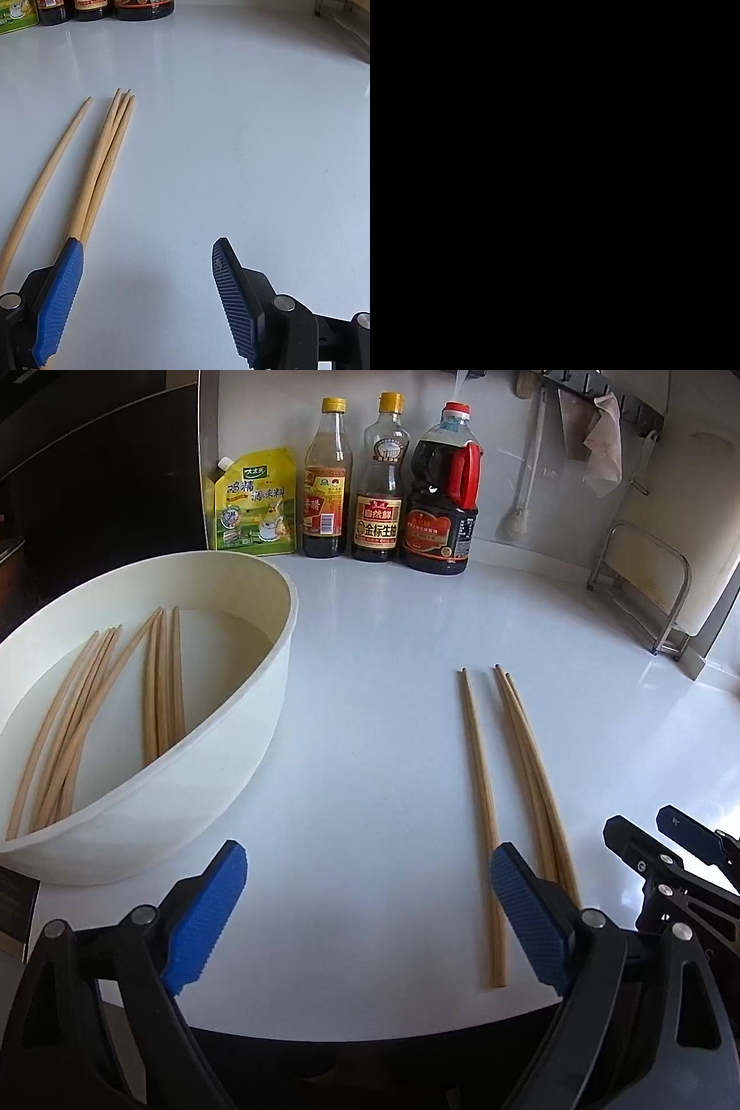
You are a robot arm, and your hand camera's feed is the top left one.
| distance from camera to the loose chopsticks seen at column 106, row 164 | 19.2cm |
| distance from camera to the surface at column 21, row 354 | 5.7cm |
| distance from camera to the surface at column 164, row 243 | 16.2cm |
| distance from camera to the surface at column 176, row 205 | 18.0cm |
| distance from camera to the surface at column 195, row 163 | 20.2cm |
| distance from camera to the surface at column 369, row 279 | 14.5cm |
